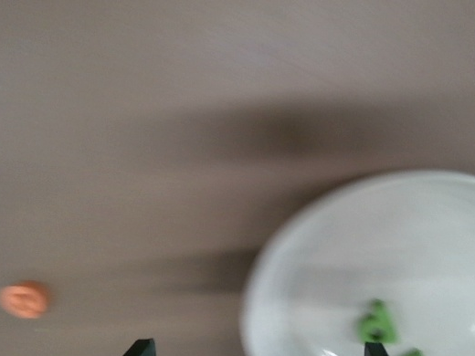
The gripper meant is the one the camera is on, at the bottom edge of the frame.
Input: If the end effector wanted to touch the plate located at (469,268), how should it shift along each of its own axes? Round it.
Output: Right: 13 cm, up: 2 cm and forward: 6 cm.
